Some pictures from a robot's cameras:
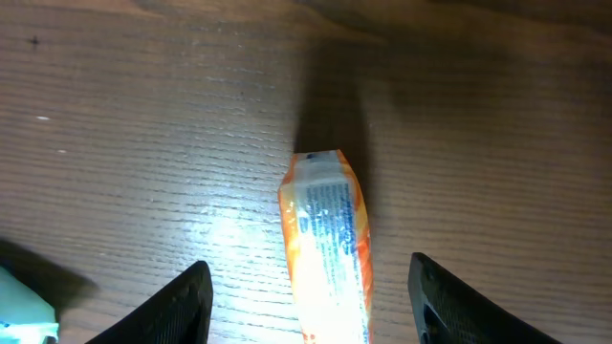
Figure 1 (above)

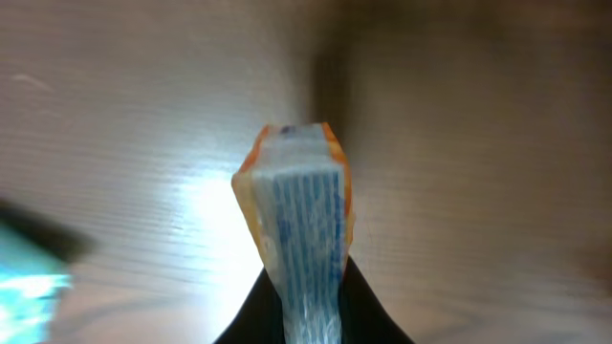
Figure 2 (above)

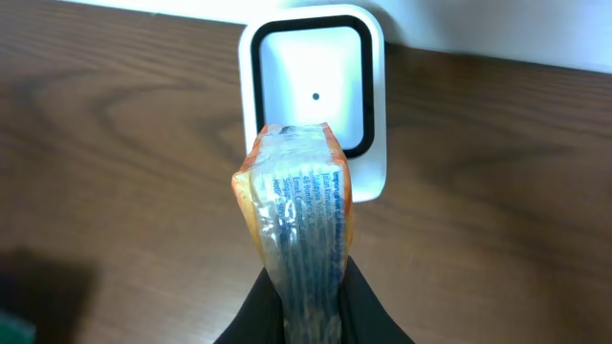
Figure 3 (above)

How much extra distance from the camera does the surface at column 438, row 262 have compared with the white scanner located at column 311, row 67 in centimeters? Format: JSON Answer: {"result_cm": 5.0}
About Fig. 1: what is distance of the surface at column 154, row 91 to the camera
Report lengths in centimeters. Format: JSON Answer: {"result_cm": 14.8}
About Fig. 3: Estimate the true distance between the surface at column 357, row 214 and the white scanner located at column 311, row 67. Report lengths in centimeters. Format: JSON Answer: {"result_cm": 12.1}
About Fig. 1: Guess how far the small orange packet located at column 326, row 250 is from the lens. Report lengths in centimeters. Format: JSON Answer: {"result_cm": 10.4}
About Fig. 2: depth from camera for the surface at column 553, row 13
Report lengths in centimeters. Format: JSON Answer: {"result_cm": 14.2}
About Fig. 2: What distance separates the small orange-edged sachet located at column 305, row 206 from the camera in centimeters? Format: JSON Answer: {"result_cm": 6.9}
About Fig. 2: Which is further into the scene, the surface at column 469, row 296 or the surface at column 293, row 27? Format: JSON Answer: {"result": "surface at column 469, row 296"}
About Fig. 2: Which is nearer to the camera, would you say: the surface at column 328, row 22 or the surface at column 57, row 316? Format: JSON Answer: {"result": "surface at column 328, row 22"}
